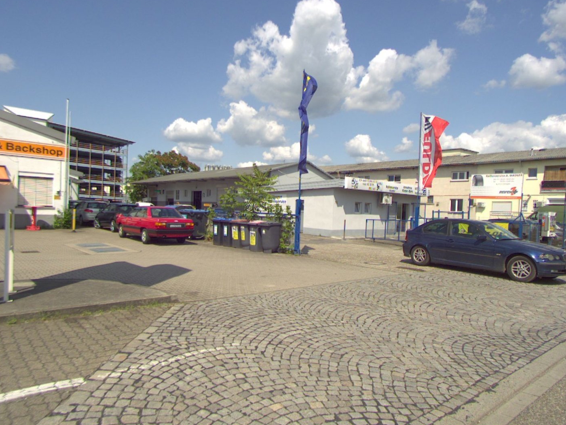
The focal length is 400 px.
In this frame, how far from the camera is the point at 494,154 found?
4659 cm

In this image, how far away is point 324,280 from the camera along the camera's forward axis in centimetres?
834

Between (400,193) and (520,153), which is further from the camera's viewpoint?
(520,153)

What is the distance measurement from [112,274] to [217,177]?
39909mm

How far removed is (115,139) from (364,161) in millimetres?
47613

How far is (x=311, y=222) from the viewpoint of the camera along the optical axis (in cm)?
2395

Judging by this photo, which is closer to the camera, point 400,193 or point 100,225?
point 100,225

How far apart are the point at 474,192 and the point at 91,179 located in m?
71.6

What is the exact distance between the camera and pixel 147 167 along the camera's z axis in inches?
2966

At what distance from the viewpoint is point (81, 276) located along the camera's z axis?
7.89 m

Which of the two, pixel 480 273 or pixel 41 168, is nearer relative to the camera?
pixel 480 273

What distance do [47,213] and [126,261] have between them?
11.7 metres

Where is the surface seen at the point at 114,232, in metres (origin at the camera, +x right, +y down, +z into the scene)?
(-8.15, 0.96, 18.94)

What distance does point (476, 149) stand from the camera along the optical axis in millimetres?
53501

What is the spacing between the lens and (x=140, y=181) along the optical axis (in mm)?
65582

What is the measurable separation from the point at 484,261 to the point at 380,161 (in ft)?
165

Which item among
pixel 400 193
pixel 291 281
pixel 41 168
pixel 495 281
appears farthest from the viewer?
pixel 400 193

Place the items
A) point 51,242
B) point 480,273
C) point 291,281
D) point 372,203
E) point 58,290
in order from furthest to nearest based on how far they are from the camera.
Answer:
1. point 372,203
2. point 51,242
3. point 480,273
4. point 291,281
5. point 58,290

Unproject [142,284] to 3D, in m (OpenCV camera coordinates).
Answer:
(-2.54, 1.26, 7.14)

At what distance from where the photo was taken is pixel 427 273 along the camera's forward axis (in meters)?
10.1

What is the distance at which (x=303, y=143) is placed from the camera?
1252 centimetres

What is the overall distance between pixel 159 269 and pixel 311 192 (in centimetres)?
1571

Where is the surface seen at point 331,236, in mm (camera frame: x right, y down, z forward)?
(2705, 1312, 22647)
